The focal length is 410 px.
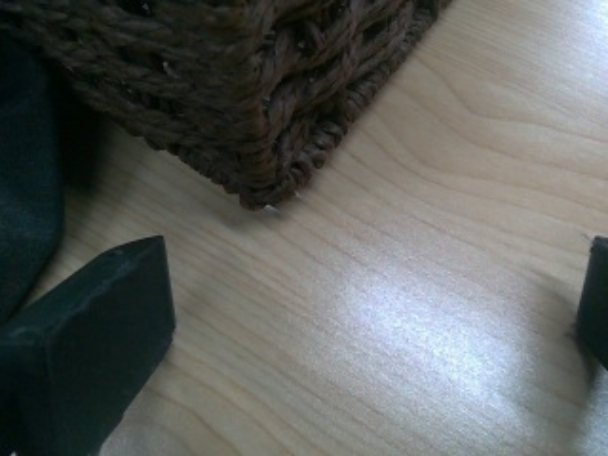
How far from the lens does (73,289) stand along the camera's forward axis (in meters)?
0.067

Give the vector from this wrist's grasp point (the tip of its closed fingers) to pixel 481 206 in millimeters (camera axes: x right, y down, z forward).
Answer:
(31, -13, 0)

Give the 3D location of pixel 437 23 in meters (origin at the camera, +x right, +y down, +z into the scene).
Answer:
(0.049, -0.074, 0.146)

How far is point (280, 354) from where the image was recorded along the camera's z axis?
0.324ft

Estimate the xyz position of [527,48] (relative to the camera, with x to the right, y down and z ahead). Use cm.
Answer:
(7.8, -6.3, 13.7)

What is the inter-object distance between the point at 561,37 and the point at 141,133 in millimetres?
142

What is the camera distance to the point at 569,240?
0.105 m

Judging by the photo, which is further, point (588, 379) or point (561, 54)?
point (561, 54)

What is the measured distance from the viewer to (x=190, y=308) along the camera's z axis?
0.348 ft

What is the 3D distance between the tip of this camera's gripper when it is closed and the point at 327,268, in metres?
0.013

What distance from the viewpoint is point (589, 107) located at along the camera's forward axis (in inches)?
4.86

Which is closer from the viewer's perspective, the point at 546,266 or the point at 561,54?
the point at 546,266

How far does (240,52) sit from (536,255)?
88 millimetres

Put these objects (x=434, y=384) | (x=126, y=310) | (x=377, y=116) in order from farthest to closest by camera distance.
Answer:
(x=377, y=116) > (x=434, y=384) > (x=126, y=310)

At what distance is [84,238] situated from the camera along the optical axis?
0.387 ft

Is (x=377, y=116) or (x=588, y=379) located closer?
(x=588, y=379)

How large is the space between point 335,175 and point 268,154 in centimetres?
3.9

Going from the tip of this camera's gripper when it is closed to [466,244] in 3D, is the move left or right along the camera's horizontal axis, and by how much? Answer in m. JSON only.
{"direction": "right", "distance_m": 0.025}

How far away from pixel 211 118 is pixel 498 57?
0.352ft

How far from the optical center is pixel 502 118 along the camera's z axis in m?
0.124

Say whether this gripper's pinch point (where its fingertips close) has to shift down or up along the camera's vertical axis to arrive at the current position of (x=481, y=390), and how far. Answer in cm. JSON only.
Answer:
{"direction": "down", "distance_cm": 3.1}

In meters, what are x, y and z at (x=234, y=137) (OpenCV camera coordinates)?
(-0.013, -0.017, 0.081)

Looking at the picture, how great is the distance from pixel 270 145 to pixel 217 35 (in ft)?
0.082

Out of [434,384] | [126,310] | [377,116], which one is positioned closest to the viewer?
[126,310]

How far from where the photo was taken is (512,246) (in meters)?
0.105

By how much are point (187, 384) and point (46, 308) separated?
0.145 ft

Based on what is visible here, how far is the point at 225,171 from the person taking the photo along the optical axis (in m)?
0.093
